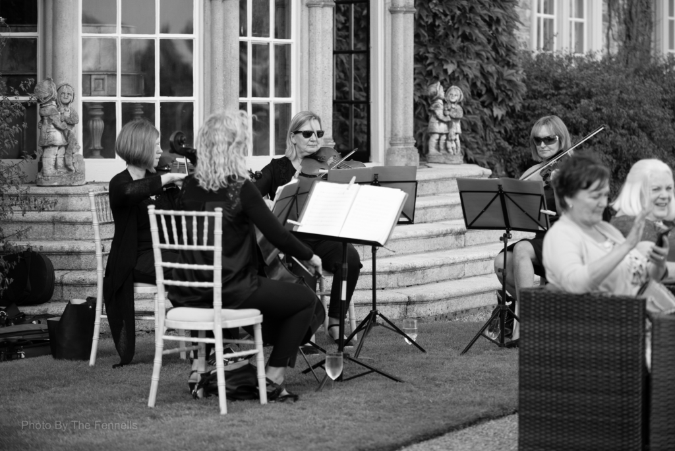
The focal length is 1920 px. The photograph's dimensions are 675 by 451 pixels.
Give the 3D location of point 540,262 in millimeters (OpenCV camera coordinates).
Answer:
(1311, 240, 12375)

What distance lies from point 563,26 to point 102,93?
11.4 metres

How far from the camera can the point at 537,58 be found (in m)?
24.1

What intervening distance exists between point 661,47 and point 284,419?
874 inches

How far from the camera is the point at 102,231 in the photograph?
590 inches

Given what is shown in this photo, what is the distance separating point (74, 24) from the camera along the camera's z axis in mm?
16062

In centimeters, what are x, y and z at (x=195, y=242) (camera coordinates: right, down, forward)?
(-69, 9, 934)

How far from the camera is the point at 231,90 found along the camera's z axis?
56.1ft

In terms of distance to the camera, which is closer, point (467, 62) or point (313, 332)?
point (313, 332)

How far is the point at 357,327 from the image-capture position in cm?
1186

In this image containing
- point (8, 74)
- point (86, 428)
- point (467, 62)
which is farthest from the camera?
point (467, 62)

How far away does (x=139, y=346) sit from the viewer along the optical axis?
1257 centimetres

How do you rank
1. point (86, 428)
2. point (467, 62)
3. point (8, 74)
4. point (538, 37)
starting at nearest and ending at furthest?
point (86, 428)
point (8, 74)
point (467, 62)
point (538, 37)

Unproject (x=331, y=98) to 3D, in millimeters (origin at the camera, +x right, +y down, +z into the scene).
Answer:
(-54, -1221, 18469)

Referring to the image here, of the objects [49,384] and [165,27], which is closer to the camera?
[49,384]

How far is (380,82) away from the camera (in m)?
19.9

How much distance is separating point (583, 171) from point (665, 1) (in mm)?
23221

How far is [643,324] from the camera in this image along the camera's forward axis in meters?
6.89

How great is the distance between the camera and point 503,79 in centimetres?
2258

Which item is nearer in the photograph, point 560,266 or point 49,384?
point 560,266

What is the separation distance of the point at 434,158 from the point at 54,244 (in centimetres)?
769

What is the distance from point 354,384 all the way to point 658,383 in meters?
3.65

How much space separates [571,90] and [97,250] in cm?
1237
